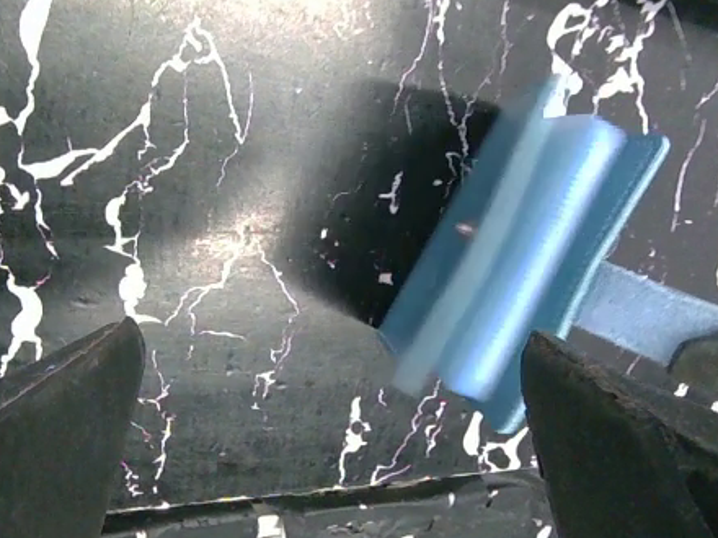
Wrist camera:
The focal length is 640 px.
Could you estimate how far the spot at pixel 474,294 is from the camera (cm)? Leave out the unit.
20.6
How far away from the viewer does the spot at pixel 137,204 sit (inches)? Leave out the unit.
8.1
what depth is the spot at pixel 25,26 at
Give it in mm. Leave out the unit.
177
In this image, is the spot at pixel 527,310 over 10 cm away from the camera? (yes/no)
yes
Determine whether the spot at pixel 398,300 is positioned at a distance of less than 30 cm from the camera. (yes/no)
yes
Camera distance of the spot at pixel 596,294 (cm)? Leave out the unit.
18.9
